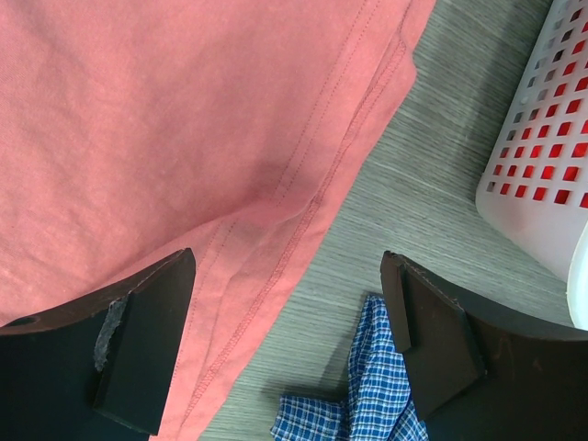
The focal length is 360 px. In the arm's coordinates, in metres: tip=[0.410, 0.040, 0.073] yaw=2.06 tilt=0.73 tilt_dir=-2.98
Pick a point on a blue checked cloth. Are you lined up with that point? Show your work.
Blue checked cloth: pixel (377, 412)
Spot straight below the gripper: (262, 233)
Offset right in the picture ≈ 0.065 m
Offset up in the picture ≈ -0.110 m
Picture right, in the arm's axes = (cos(yaw), sin(yaw)) = (cos(2.06), sin(2.06)) = (-0.470, 0.883)
Picture up, in the arm's axes = (-sin(yaw), cos(yaw)) = (-0.883, -0.470)
Move = offset right × picture right + offset up × picture up = 0.065 × (-0.470, 0.883) + (-0.110) × (-0.883, -0.470) = (0.067, 0.109) m
Target = tip + move = (0.410, 0.040) + (0.067, 0.109) = (0.477, 0.149) m
Length of the move = √(0.067² + 0.109²) = 0.128 m
Lined up (within 0.02 m)? 0.128 ≥ 0.02, so no
